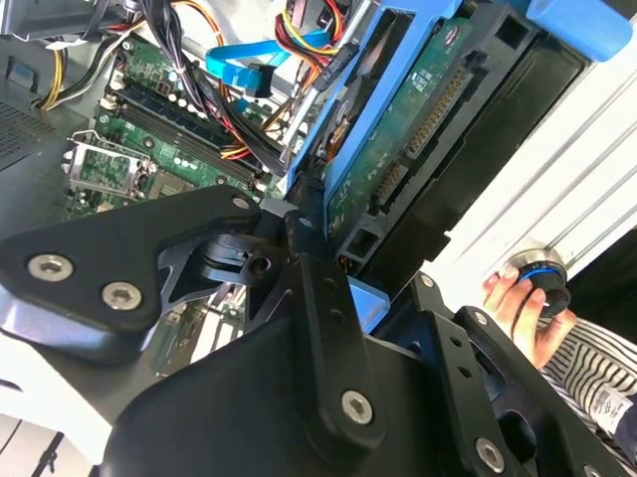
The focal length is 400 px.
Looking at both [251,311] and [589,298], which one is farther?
[589,298]

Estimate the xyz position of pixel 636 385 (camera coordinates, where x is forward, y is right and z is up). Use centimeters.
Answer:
(66.8, 54.7, -25.4)

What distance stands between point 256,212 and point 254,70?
0.092 metres

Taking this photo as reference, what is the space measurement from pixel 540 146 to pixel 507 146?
350 millimetres

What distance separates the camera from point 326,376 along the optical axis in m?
0.065

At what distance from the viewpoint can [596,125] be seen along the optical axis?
0.377 m

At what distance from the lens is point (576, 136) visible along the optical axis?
0.383 m

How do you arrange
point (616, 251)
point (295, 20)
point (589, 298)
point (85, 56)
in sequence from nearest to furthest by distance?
1. point (295, 20)
2. point (85, 56)
3. point (616, 251)
4. point (589, 298)

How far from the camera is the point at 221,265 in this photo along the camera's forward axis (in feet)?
0.354

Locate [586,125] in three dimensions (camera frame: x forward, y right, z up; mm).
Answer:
(377, 261, 107)

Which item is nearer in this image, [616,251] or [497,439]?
[497,439]

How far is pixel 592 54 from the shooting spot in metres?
0.083

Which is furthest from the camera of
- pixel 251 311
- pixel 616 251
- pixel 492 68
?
pixel 616 251

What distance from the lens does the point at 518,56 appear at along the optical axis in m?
0.086

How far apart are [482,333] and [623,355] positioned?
2.613ft

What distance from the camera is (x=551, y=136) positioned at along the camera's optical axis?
38.4 cm

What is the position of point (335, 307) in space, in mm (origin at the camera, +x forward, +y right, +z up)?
(83, 4, -15)

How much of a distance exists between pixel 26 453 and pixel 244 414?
159.1 centimetres

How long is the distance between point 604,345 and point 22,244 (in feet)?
2.974

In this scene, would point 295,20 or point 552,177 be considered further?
point 552,177

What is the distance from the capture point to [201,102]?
300 millimetres

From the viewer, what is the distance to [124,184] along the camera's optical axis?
15.42 inches

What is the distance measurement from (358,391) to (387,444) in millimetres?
11
